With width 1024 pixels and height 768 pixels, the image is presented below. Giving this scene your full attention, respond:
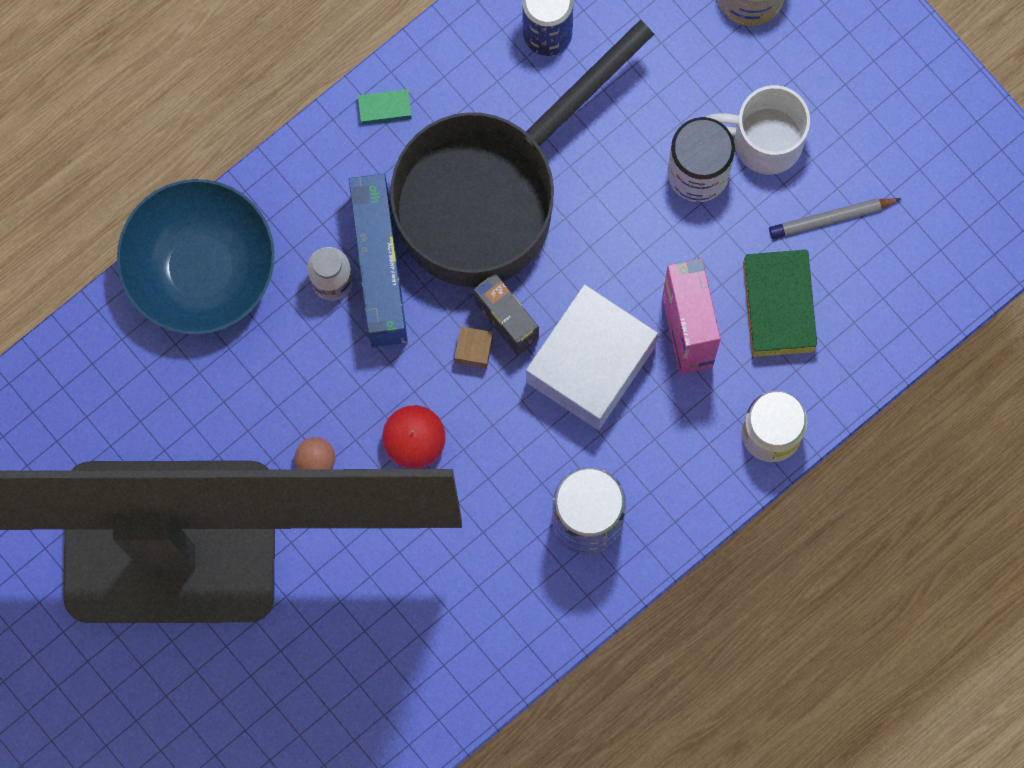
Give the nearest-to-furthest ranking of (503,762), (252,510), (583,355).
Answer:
1. (252,510)
2. (583,355)
3. (503,762)

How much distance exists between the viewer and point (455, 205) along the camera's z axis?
396.3 centimetres

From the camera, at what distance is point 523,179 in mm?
3967

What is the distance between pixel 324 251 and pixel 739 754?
1.222 m

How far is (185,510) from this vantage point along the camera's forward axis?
3619 millimetres

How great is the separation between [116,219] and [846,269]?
4.279 ft

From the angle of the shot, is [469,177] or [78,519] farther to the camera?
[469,177]

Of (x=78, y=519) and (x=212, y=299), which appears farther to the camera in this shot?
(x=212, y=299)

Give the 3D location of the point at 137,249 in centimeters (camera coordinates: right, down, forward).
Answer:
(-39.5, -14.2, 393.4)

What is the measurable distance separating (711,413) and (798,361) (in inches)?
4.23

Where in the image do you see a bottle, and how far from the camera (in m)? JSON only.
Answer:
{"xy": [330, 273], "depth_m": 3.855}

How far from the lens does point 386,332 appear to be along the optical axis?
12.684 feet

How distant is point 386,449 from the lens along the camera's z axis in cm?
388.7

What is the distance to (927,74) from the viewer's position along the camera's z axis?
3986 millimetres

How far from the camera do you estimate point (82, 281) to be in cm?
490.3

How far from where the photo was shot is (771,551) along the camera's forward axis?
4.838m

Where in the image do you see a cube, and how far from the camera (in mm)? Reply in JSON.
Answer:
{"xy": [473, 347], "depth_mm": 3908}

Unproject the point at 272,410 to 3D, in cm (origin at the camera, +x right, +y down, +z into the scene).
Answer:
(-25.2, 2.8, 393.4)

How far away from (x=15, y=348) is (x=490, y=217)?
0.521 metres
